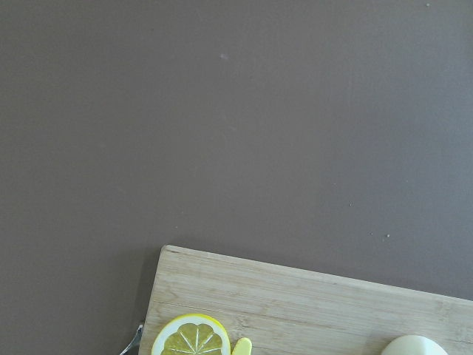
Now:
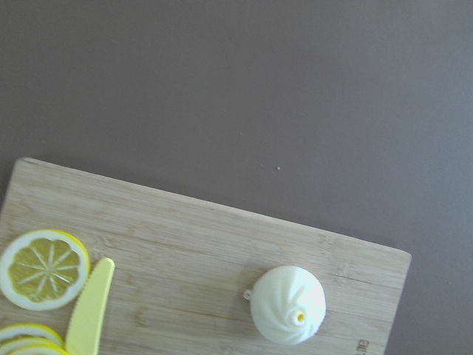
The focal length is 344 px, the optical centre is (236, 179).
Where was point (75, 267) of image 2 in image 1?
[219, 349]
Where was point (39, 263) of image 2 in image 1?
[187, 347]
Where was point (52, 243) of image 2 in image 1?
[197, 327]
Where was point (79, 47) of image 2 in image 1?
[206, 140]
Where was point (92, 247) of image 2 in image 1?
[230, 328]
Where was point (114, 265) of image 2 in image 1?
[251, 344]
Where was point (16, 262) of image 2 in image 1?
[167, 347]
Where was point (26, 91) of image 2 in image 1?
[162, 183]
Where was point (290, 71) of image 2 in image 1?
[393, 143]
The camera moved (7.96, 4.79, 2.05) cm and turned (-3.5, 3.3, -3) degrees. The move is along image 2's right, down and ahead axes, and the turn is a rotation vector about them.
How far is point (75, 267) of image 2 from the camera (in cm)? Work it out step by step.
Same point in image 1: (219, 349)
Lens distortion: small
With the camera's turn undone = (219, 349) rotated by (3.5, -3.3, 3) degrees = (192, 323)
Shift in x = 192 - 75 = 117 px
Pixels from centre = 192 - 236 = -44 px
Depth = (focal length * move right - pixels from centre * move ahead) / shift = (344 * 7.96 - (-44) * 2.05) / 117 = (2738.24 - (-90.2)) / 117 = 2828.44 / 117 = 24.2 cm
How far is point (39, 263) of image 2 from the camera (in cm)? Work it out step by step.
Same point in image 1: (187, 347)
Lens distortion: small
With the camera's turn undone = (187, 347) rotated by (3.5, -3.3, 3) degrees = (160, 320)
Shift in x = 160 - 39 = 121 px
Pixels from centre = 160 - 236 = -76 px
Depth = (focal length * move right - pixels from centre * move ahead) / shift = (344 * 7.96 - (-76) * 2.05) / 121 = (2738.24 - (-155.8)) / 121 = 2894.04 / 121 = 23.9 cm
